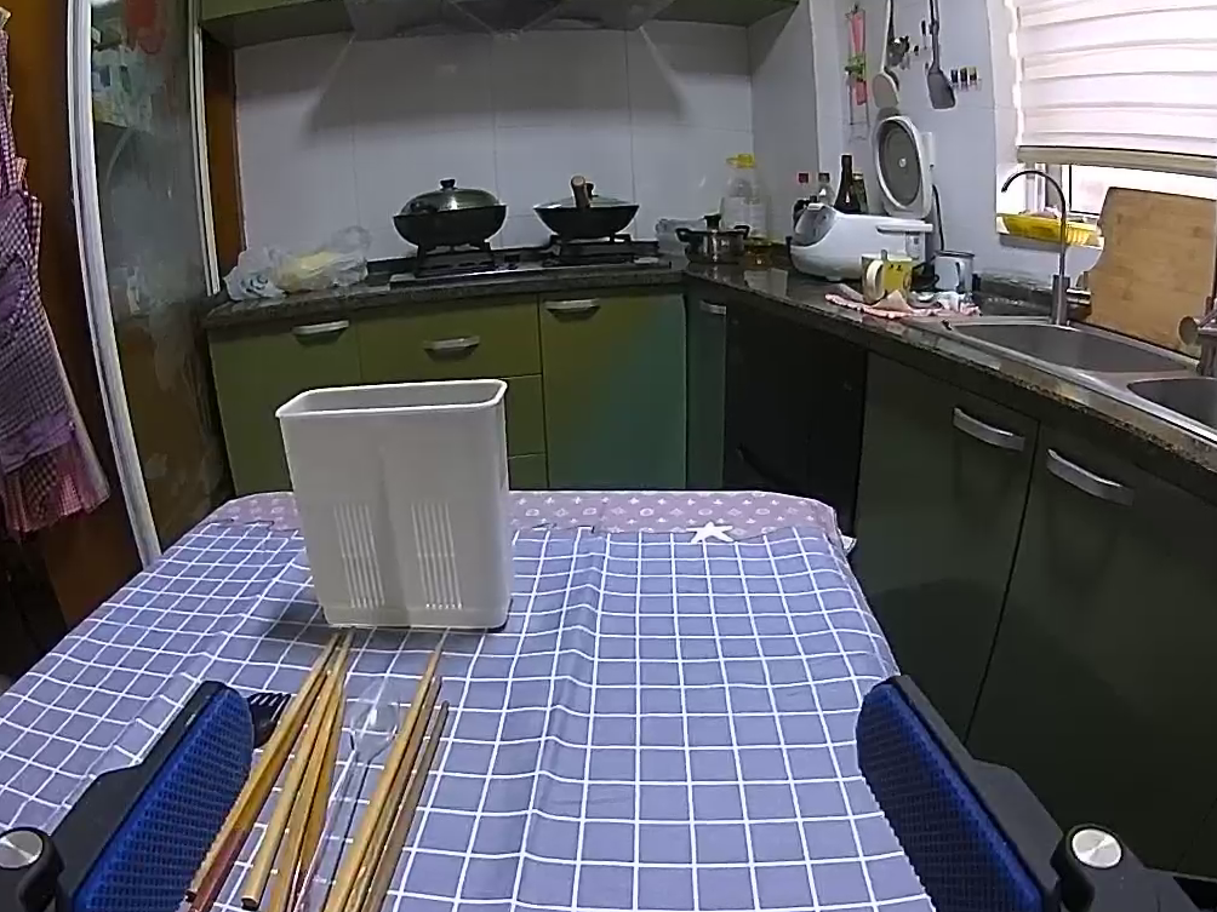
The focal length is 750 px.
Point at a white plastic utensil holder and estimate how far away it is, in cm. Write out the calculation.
Position in the image: (403, 517)
Endpoints: (390, 385), (402, 628)
Apparent span = √((402 - 390)² + (628 - 385)²) = 243 px
Physical span ≈ 16.8 cm
Depth = focal length · physical span / apparent span = 750 · 16.8 / 243 = 51.9 cm
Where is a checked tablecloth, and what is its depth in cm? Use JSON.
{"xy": [647, 778], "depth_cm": 36.1}
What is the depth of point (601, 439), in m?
2.07
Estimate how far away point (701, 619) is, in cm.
49.8
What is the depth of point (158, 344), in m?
1.52
